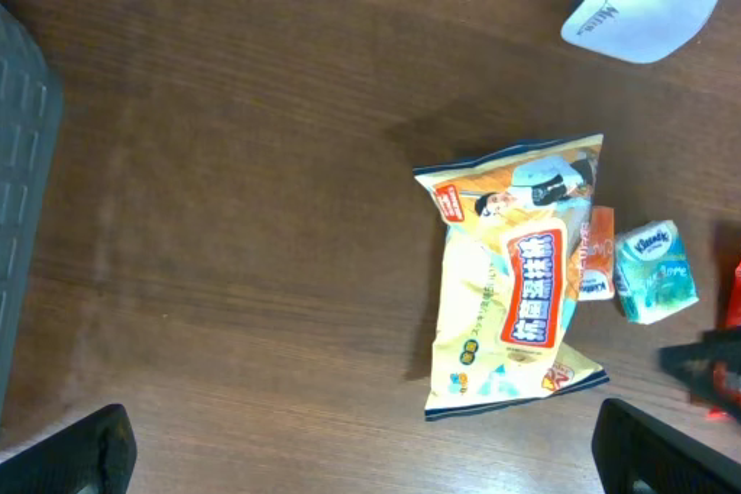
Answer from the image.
Question: If you ran np.fliplr on the photo, which side would the green-and-white Kleenex tissue pack appear on, left or right?
Answer: left

Question: Which side edge of the image, left or right, would the green-and-white Kleenex tissue pack reach first if pushed sideways along the shortest route out?
Answer: right

Question: If the camera were level and pointing due north, would the packet at (595, 290) be toward the east or west?
Answer: east

